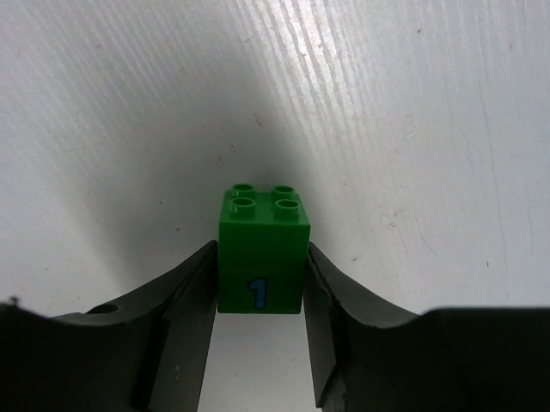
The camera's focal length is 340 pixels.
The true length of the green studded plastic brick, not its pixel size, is 1.8 inches.
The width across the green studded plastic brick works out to 1.2 inches.
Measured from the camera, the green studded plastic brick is 4.5 inches away.
